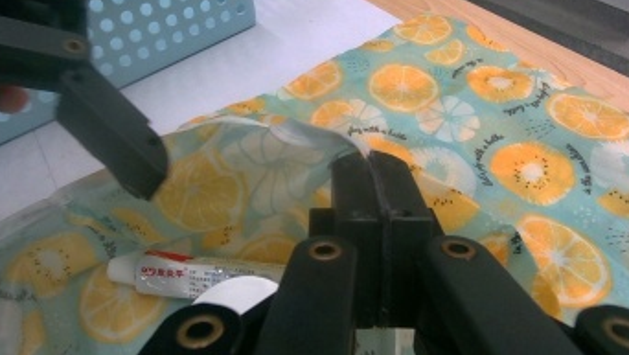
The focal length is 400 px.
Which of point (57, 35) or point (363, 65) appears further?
point (363, 65)

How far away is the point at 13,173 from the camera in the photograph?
0.276 m

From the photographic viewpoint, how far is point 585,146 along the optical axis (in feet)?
0.793

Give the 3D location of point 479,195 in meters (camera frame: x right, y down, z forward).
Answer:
(0.097, 0.011, 0.232)

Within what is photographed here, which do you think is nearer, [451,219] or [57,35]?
[57,35]

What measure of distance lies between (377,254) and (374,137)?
0.635ft

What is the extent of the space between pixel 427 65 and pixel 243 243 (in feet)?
0.671

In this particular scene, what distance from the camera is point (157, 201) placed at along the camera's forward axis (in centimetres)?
19.2

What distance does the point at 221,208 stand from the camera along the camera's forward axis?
189 mm

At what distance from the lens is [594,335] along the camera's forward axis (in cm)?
5.3

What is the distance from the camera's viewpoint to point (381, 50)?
318 millimetres

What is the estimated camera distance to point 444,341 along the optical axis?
0.226ft

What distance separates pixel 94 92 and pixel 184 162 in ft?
0.200

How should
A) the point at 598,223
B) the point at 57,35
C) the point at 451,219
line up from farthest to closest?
the point at 598,223 > the point at 451,219 > the point at 57,35

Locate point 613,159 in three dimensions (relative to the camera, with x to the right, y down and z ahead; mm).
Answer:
(181, -11, 233)

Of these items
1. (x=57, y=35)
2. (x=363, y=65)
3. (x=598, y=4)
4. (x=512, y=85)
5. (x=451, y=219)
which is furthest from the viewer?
(x=598, y=4)

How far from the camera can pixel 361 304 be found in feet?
0.263

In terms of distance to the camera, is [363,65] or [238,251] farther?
[363,65]

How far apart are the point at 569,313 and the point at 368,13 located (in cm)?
28.6

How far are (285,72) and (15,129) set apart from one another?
19.7cm

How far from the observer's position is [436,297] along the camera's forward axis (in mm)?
65

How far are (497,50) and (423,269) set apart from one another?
0.300 meters

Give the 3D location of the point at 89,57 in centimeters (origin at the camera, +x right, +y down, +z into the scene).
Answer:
(-6.9, -3.7, 12.4)
